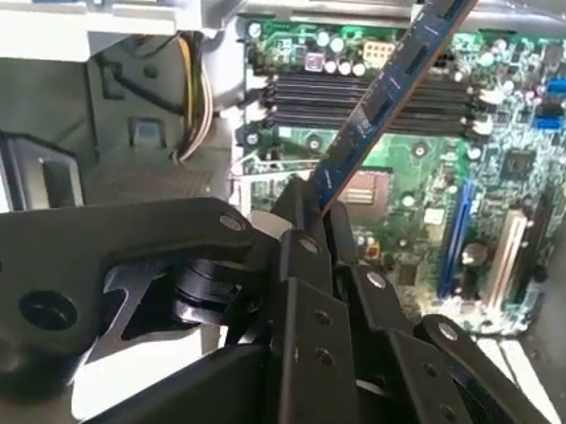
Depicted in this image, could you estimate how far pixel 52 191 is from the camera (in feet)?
0.784

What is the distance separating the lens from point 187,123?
0.362 meters

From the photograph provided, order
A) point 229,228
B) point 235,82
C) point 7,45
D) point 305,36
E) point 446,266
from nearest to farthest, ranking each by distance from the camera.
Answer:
point 229,228 → point 7,45 → point 305,36 → point 235,82 → point 446,266

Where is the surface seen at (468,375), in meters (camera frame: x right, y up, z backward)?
(0.037, -0.032, -0.101)

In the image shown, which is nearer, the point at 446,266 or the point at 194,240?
the point at 194,240

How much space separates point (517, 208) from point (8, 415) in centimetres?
38.8

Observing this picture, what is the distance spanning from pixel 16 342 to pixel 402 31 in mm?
320

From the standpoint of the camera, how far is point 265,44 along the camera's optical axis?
341mm

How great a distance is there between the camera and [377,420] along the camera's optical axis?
81 millimetres

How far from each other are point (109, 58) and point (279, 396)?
0.335 meters

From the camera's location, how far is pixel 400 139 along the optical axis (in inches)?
14.47

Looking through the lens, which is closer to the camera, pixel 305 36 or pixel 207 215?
pixel 207 215

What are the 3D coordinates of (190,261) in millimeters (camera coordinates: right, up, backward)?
(-18, -10, -100)

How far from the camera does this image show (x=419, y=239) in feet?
1.321

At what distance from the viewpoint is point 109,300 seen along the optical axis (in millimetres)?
89

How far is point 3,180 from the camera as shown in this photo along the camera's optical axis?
225 millimetres

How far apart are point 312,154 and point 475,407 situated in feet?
0.941

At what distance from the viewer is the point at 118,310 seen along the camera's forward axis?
91mm

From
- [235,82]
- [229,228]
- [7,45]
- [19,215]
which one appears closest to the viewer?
[19,215]

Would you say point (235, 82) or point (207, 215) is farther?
point (235, 82)

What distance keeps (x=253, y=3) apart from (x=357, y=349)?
0.285m

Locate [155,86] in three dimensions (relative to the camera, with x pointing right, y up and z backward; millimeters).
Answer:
(-87, 86, -364)

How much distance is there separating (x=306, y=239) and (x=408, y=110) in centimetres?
25.5
